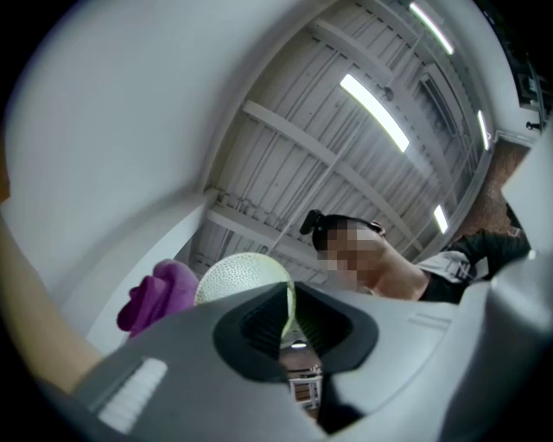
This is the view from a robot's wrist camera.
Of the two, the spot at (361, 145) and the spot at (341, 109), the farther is the spot at (361, 145).
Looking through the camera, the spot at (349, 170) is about 1.53 metres away.
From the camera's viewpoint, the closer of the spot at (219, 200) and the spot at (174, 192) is the spot at (174, 192).
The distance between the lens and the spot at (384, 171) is 1.75 metres.
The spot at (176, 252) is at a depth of 1.17 metres.
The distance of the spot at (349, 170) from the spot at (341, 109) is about 0.86 metres.
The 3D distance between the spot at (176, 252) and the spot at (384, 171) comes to 3.12 metres.
